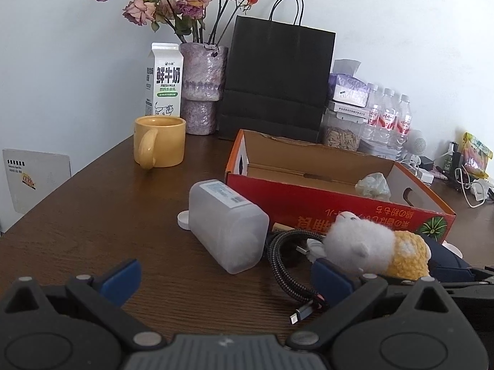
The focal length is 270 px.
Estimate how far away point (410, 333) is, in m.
0.05
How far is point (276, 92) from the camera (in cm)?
62.6
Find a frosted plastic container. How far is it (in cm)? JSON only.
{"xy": [229, 224], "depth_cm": 23.3}
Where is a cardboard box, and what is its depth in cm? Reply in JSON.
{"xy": [299, 199], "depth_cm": 29.1}
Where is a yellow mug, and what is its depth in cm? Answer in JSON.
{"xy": [159, 136], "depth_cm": 43.8}
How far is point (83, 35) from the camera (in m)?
0.68
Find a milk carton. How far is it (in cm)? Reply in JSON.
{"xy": [166, 58], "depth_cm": 55.6}
